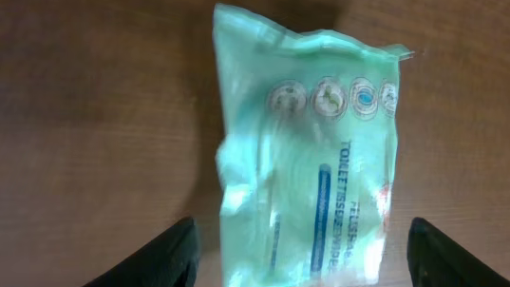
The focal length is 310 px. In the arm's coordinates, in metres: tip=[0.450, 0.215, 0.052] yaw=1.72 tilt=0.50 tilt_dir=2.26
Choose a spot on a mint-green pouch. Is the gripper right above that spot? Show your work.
Mint-green pouch: at (306, 156)
Going straight down, the gripper lands at: (275, 205)
Error right in the picture ~ 0.011 m
Error up in the picture ~ 0.019 m
Picture right, in the arm's axes = (cos(yaw), sin(yaw)) = (cos(1.72), sin(1.72)) = (-0.149, 0.989)
Picture up, in the arm's axes = (-sin(yaw), cos(yaw)) = (-0.989, -0.149)
Move = error right * picture right + error up * picture up = 0.011 * (-0.149, 0.989) + 0.019 * (-0.989, -0.149) = (-0.020, 0.008) m
Goal = tip + move = (0.450, 0.215) + (-0.020, 0.008) = (0.430, 0.223) m
Length of the move = sqrt((-0.020)**2 + 0.008**2) = 0.022 m
Lined up (within 0.02 m)? 0.022 >= 0.02, so no
